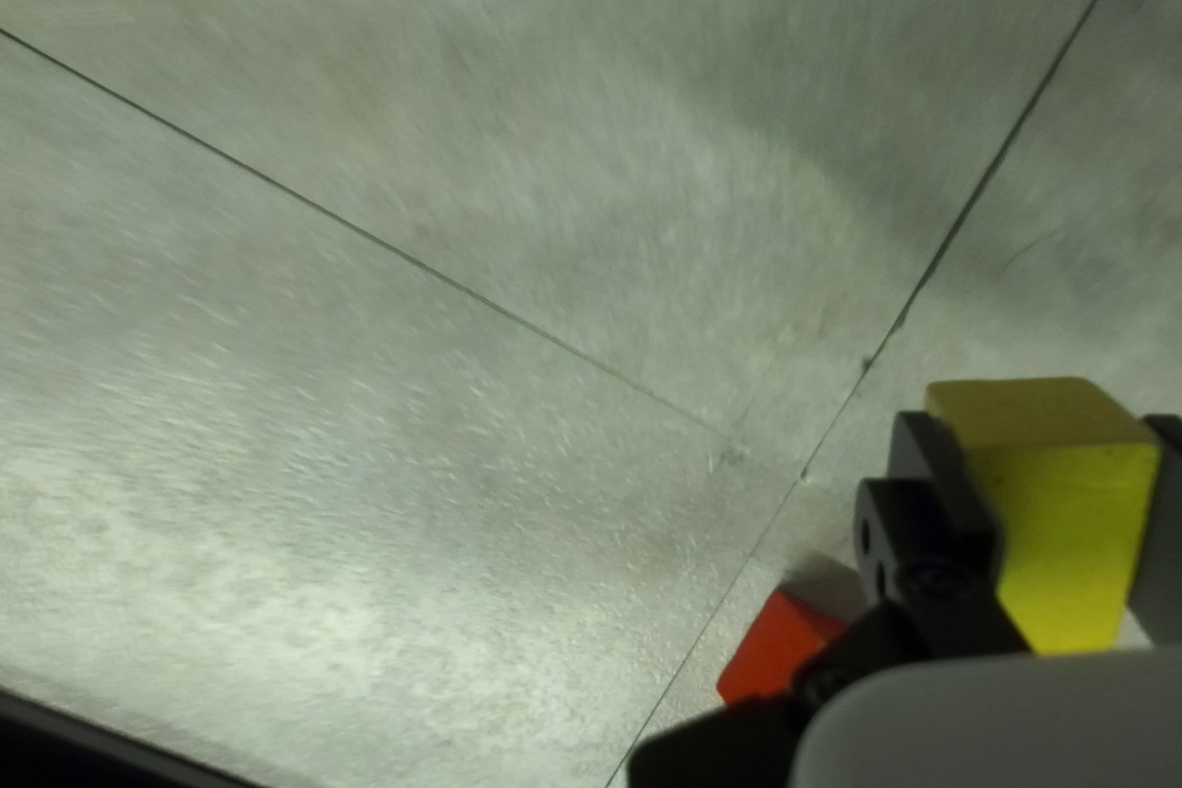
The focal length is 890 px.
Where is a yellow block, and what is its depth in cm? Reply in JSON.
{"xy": [1060, 453], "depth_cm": 14.5}
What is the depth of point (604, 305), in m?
0.254
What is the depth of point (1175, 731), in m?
0.073
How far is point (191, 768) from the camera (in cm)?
27.7
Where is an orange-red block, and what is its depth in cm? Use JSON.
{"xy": [794, 628], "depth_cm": 27.0}
